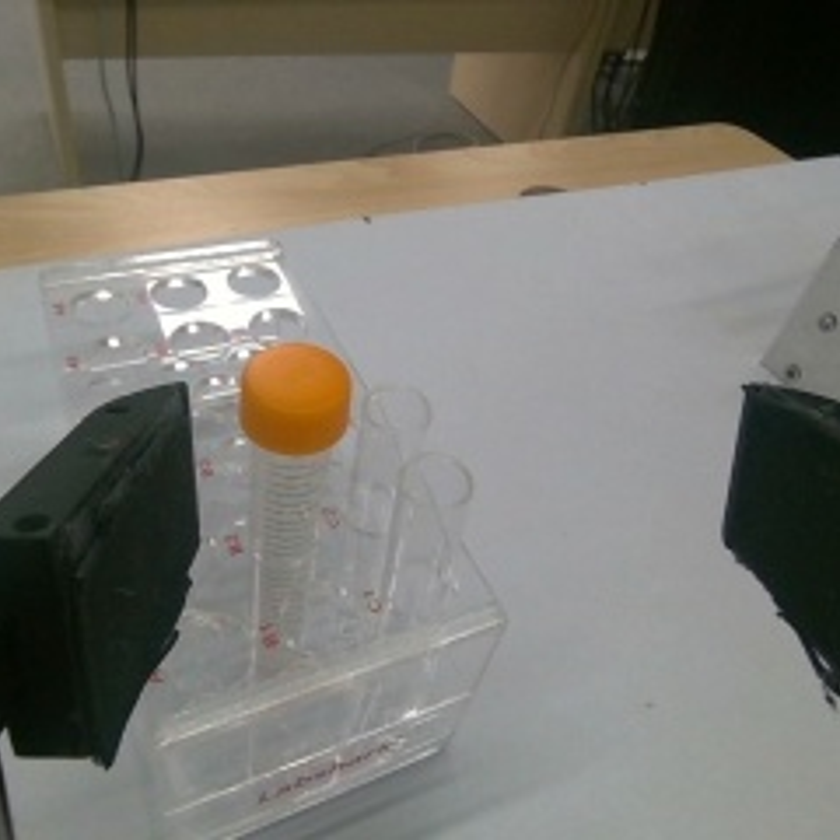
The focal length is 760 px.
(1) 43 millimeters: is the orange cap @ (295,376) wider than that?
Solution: no
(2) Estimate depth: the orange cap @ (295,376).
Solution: Around 14 centimeters.
